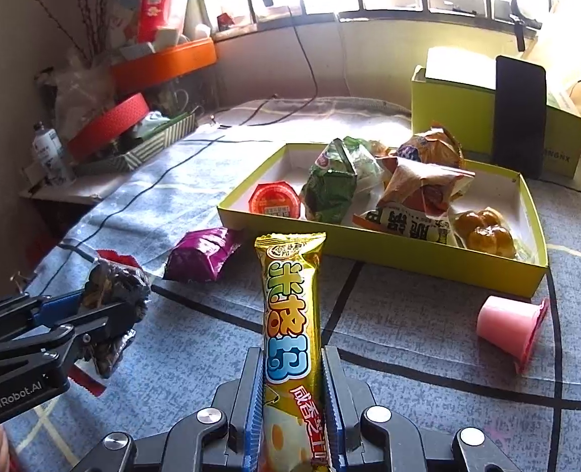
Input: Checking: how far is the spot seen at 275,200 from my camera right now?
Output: 271 millimeters
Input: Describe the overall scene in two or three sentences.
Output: A gripper holds a long yellow snack packet upright above a table covered with a blue-grey checked cloth. Behind it, a shallow yellow-green box contains several wrapped snacks, with a purple packet and a pink cup lying outside it. Another robot arm reaches in from the left holding a crumpled shiny wrapper, and bright light comes from windows at the back.
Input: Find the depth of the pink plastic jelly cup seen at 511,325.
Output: 139 millimeters
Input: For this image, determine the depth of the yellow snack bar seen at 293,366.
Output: 99 millimeters
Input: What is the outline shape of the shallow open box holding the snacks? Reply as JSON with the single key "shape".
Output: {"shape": "rectangle"}
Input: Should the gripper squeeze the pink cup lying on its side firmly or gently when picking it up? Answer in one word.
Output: Gently
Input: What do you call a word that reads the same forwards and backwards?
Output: A palindrome
